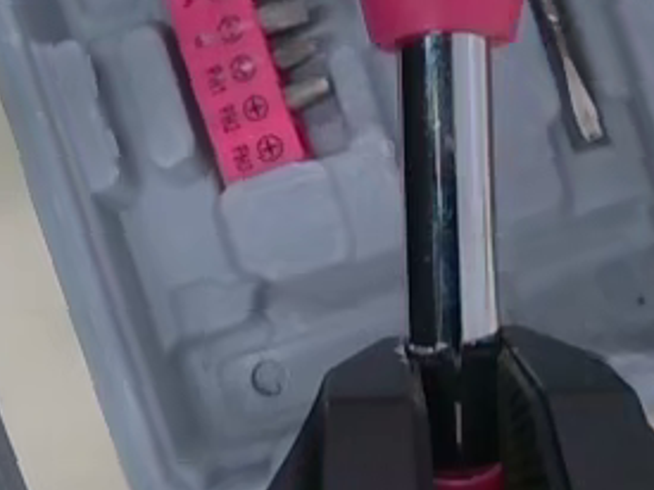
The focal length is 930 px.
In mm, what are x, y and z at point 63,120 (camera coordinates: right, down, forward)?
(-51, -24, 184)

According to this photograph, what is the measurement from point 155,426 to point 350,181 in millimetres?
60

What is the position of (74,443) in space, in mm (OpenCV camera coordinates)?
(-56, 44, 211)

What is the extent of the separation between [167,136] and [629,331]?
9.3cm

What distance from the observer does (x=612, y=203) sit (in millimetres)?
171

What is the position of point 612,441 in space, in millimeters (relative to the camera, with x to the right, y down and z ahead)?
(22, 15, 71)

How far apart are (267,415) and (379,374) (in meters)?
0.108

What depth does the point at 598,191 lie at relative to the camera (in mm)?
170

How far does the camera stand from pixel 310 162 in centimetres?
17.4

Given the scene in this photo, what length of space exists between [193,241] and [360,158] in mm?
39

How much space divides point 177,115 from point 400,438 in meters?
0.118

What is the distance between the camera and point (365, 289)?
18.5 centimetres

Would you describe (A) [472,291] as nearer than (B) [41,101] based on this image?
Yes

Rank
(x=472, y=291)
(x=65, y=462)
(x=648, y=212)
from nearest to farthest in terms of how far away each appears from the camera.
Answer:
(x=472, y=291) → (x=648, y=212) → (x=65, y=462)

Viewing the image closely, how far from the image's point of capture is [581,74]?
167 millimetres

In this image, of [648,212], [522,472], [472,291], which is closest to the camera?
[522,472]

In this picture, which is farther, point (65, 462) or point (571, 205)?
point (65, 462)

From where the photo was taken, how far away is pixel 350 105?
0.591 ft

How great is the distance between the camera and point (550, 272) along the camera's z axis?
179mm

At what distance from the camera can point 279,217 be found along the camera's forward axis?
176 mm

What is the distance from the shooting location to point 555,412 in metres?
0.074

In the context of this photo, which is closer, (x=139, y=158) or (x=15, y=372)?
(x=139, y=158)
